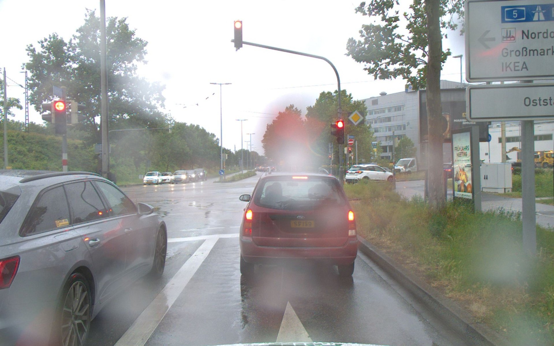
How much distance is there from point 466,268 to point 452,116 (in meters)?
2.14

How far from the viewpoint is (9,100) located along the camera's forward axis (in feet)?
150

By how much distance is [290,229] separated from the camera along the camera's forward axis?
6.10 meters

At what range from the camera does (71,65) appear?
6083cm

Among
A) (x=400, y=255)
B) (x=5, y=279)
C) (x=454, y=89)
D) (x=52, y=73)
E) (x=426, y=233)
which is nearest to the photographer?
(x=5, y=279)

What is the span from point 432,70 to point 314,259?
330cm

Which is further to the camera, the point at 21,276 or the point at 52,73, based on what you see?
the point at 52,73

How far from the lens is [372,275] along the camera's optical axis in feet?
19.9

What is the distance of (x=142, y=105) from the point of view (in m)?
63.6

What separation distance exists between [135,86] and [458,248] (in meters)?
65.6

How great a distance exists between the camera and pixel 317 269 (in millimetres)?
5997

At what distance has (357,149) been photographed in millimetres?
6197

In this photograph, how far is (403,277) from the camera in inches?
270

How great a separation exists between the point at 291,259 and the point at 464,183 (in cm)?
294

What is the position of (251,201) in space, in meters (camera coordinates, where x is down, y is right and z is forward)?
(0.39, -0.40, 6.07)

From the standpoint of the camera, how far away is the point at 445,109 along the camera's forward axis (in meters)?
7.02

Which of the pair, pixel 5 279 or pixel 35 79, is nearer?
pixel 5 279

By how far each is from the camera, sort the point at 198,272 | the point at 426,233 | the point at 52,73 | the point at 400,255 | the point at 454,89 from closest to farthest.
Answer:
the point at 198,272 → the point at 454,89 → the point at 400,255 → the point at 426,233 → the point at 52,73

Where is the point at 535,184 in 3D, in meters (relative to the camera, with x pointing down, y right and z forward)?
(0.62, 11.91, 21.85)

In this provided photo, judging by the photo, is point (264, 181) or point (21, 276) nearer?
point (21, 276)

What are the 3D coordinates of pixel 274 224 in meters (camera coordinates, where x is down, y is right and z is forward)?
(0.68, -0.09, 6.07)

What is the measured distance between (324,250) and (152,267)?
2.22 m

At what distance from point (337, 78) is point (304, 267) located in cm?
1146
